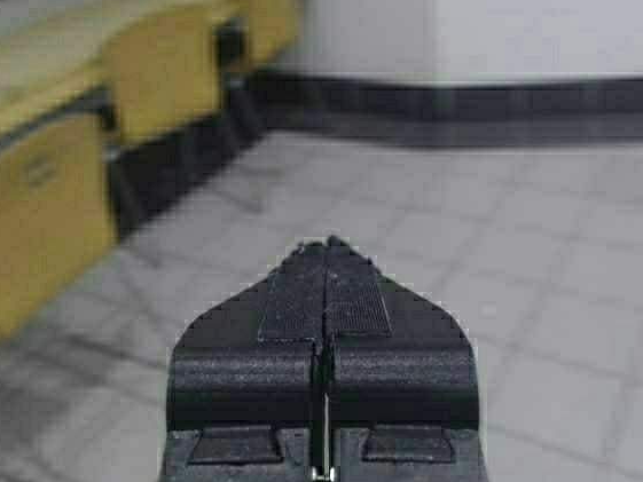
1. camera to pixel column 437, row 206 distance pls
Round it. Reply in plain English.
In camera coordinates, pixel column 437, row 206 has a depth of 2.5 m.
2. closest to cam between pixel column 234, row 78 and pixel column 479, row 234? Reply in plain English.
Of the two, pixel column 234, row 78 and pixel column 479, row 234, the one nearest the camera is pixel column 479, row 234.
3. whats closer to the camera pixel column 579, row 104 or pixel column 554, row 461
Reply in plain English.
Comparing pixel column 579, row 104 with pixel column 554, row 461, the nearer to the camera is pixel column 554, row 461.
